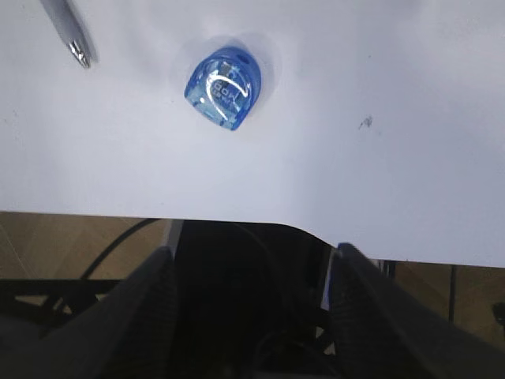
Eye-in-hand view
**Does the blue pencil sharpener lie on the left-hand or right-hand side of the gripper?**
left

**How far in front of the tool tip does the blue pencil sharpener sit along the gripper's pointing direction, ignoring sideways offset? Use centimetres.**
10.5 centimetres

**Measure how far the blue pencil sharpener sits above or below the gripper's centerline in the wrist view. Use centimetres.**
up by 3.1 centimetres

